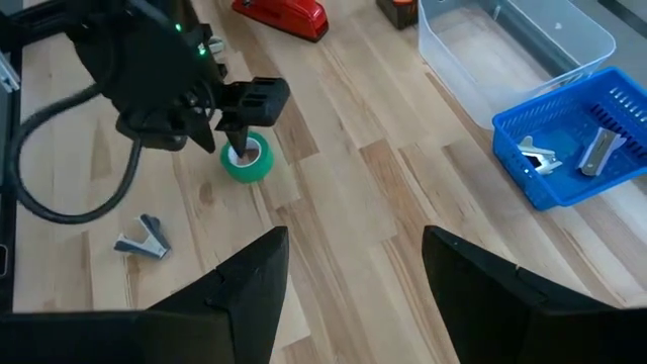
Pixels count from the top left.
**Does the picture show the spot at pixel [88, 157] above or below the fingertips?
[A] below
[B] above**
B

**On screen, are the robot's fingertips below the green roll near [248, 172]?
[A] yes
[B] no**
A

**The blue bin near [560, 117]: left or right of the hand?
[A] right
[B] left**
A

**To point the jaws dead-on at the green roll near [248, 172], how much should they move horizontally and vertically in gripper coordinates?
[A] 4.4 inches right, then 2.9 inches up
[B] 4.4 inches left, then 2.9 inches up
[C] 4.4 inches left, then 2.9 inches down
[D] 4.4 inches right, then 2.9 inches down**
C

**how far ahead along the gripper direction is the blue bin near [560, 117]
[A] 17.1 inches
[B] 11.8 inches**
B

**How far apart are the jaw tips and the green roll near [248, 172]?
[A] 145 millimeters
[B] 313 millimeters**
B

